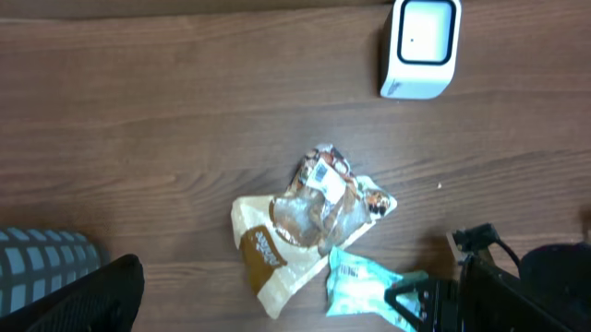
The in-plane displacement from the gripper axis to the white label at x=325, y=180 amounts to 4 cm right and 11 cm down.
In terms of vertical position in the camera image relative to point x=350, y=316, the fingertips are further up.
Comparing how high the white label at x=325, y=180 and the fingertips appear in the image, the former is higher.
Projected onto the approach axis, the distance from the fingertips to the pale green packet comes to 21 cm.
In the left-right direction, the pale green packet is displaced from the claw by 8 cm right.
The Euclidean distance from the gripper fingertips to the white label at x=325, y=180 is 29 cm.
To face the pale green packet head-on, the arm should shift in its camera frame down.
